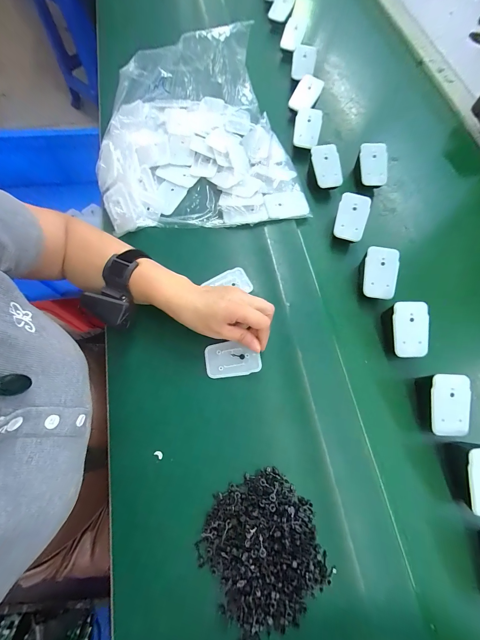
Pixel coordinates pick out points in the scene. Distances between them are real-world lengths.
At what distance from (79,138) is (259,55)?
18.30 inches

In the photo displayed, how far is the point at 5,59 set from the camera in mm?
1189

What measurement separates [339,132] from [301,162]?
0.463 ft

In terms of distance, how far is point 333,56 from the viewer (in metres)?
0.774

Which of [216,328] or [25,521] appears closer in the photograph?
[25,521]

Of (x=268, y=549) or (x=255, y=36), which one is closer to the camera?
(x=268, y=549)

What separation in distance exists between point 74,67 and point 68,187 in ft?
2.877

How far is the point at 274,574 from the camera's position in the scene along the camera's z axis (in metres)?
0.253

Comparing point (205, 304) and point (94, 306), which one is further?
point (94, 306)

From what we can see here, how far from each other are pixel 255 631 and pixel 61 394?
0.288 m

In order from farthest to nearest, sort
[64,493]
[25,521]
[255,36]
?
[255,36] > [64,493] > [25,521]

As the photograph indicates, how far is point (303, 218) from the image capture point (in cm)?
40.8

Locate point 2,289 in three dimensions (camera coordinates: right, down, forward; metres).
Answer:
(-0.201, -0.026, 0.218)

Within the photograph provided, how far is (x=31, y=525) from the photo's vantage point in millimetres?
193

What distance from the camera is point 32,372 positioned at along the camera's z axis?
216 millimetres

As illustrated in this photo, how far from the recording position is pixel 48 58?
1.167 m

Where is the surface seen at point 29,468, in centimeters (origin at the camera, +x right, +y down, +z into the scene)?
(-16.5, 11.7, 20.2)

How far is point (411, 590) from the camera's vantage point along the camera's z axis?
272 millimetres

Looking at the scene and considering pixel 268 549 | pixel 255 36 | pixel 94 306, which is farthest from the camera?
pixel 255 36

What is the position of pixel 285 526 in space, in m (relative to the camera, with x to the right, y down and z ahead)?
(0.047, 0.214, 0.268)

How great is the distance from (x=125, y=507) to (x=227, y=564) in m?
0.125

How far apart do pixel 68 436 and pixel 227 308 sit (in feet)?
0.636

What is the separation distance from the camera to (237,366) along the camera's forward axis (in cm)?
32.7
